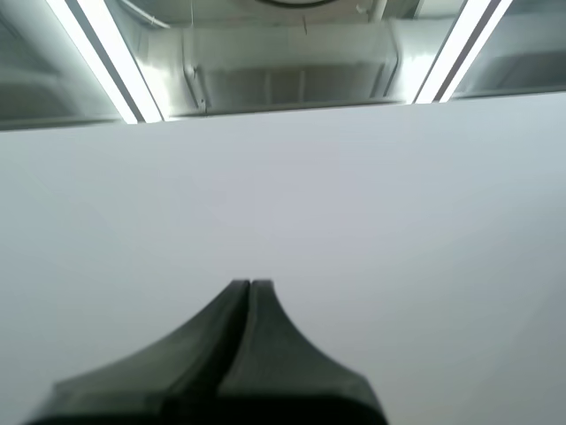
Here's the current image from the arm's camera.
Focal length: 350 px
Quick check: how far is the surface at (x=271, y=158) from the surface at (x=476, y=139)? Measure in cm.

37.1

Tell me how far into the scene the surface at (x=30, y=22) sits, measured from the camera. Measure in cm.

172.8

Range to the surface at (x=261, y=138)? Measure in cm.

62.4

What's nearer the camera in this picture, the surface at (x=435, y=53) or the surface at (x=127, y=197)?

surface at (x=127, y=197)

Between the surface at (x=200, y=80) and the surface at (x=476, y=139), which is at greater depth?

surface at (x=200, y=80)

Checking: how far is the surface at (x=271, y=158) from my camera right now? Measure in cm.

60.8

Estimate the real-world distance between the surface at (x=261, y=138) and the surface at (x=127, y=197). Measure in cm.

25.2

